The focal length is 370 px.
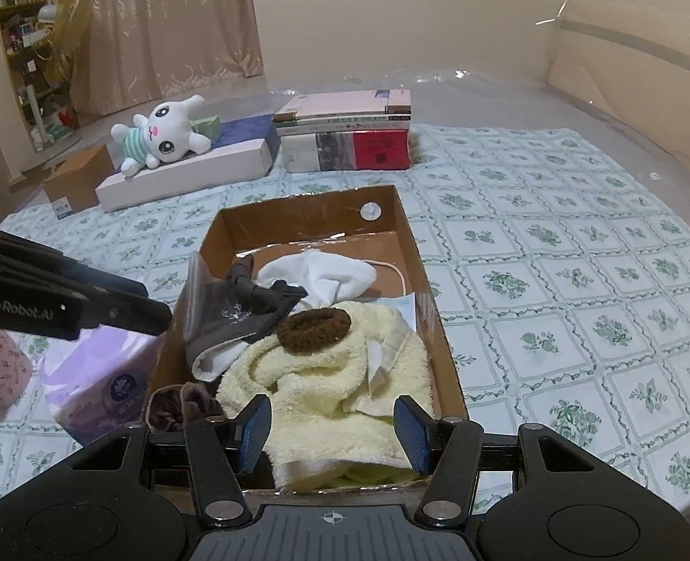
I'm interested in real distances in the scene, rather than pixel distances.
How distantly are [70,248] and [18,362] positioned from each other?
0.998 ft

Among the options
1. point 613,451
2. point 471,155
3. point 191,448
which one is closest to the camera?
point 191,448

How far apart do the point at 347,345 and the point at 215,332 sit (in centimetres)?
10.9

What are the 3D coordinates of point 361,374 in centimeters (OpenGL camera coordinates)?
(1.2, -6.4, -25.1)

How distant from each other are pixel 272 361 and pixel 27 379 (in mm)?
354

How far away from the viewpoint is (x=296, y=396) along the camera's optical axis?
23.1cm

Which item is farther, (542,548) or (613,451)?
(613,451)

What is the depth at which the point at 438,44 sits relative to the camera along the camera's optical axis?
124.2 centimetres

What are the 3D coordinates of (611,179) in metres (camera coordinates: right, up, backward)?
(0.538, 0.216, -0.590)

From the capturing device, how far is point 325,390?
23.8 centimetres

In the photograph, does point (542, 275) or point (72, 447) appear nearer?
point (72, 447)

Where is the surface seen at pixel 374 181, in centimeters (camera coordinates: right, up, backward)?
(4.7, 15.5, -56.8)

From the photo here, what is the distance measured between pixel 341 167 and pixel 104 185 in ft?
1.541

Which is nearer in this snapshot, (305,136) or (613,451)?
(613,451)

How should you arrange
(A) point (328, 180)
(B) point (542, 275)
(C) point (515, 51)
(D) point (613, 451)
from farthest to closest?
(C) point (515, 51) > (A) point (328, 180) > (B) point (542, 275) > (D) point (613, 451)

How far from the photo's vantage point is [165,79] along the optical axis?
181.7cm

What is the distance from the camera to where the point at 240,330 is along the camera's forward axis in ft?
0.915

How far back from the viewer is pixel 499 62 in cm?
128.7

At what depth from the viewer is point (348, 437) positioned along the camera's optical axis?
20.5cm

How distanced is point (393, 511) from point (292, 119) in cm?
63.0

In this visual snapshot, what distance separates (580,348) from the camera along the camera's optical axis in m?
0.305

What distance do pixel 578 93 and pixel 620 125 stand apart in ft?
1.065

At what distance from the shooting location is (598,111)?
3.307ft
